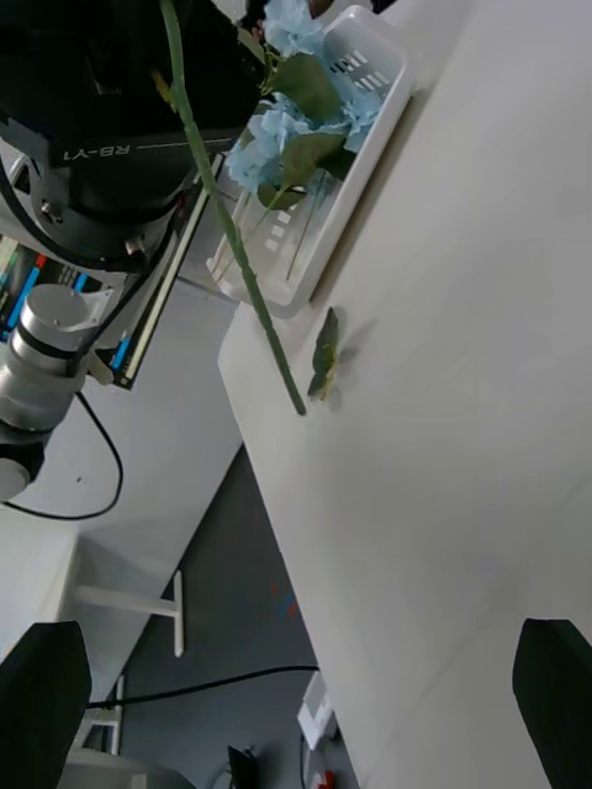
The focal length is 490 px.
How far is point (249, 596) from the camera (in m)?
2.26
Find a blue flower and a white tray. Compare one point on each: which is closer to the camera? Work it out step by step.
Blue flower: at (289, 28), depth ≈ 61.5 cm
White tray: at (301, 242), depth ≈ 77.6 cm
Compare the depths: 61.5 < 77.6
Closer to the camera: blue flower
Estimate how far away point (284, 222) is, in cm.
84.8
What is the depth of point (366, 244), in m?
0.59
